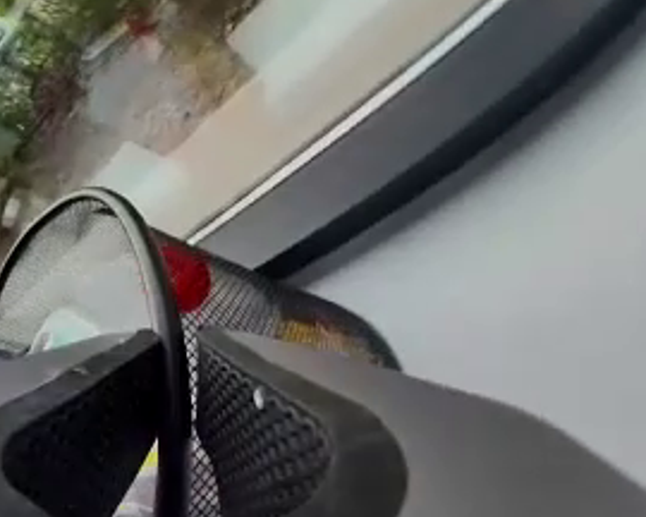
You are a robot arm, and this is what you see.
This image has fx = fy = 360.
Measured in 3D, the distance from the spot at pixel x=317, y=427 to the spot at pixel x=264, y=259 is 27.3 centimetres.
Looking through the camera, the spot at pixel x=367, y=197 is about 30.4 centimetres away.
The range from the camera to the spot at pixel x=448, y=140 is 28.0 centimetres.
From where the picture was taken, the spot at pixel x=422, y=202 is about 33.4 centimetres away.
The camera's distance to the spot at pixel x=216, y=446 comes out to 10.2 centimetres.
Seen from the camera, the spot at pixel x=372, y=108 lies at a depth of 31.4 centimetres.
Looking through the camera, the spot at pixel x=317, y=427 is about 7.4 centimetres away.
